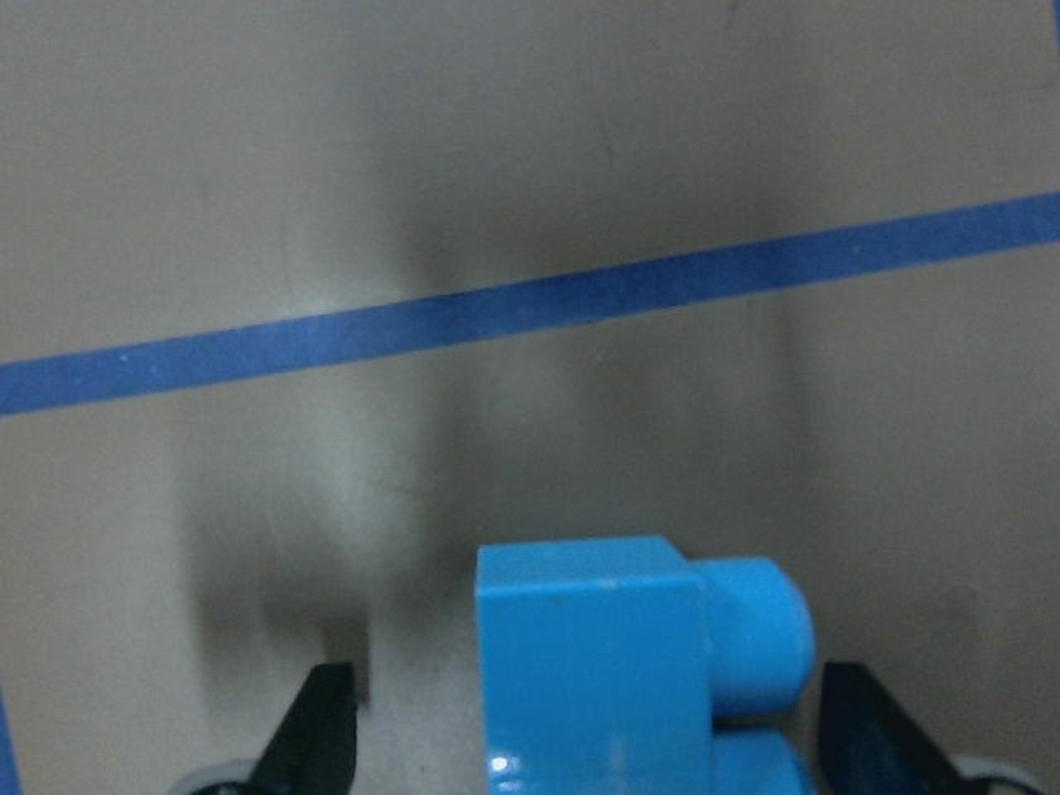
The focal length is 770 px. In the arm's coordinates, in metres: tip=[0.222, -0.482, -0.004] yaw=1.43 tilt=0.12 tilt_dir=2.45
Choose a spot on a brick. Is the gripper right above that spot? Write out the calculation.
Brick: pixel (583, 650)
Where the gripper would land: (593, 676)
Offset right in the image ≈ -0.006 m
Offset up in the image ≈ 0.017 m
Image right, in the arm's axes = (cos(yaw), sin(yaw)) = (cos(1.43), sin(1.43)) = (0.140, 0.990)
Image up, in the arm's axes = (-sin(yaw), cos(yaw)) = (-0.990, 0.140)
Move = offset right · image right + offset up · image up = -0.006 · (0.140, 0.990) + 0.017 · (-0.990, 0.140) = (-0.018, -0.004) m
Goal = tip + move = (0.222, -0.482) + (-0.018, -0.004) = (0.204, -0.486) m
Length of the move = √((-0.018)² + (-0.004)²) = 0.018 m
Lined up (within 0.02 m)? 0.018 < 0.02, so yes
